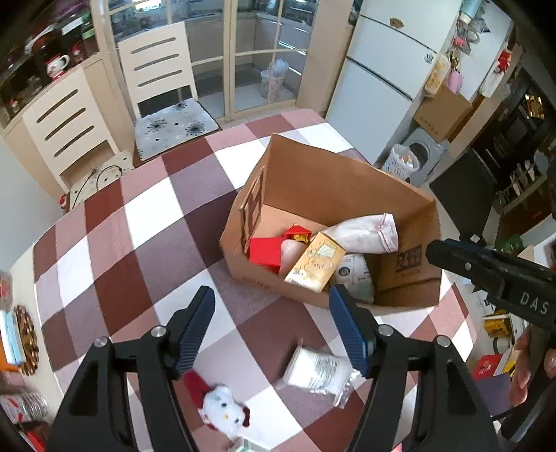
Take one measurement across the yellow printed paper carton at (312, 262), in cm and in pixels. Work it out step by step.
Physical size ≈ 4.6 cm
Endpoints: (301, 255), (331, 276)
Size in the image = sqrt((331 - 301)^2 + (276 - 255)^2) = 37 px
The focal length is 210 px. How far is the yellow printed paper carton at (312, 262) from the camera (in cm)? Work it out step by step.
Depth = focal length * physical size / size in the image = 210 * 4.6 / 37 = 26.1 cm
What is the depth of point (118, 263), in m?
0.299
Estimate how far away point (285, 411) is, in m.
0.239
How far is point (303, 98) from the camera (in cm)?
162.0
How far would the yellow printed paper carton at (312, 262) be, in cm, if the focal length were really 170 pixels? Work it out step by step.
Depth = focal length * physical size / size in the image = 170 * 4.6 / 37 = 21.1 cm
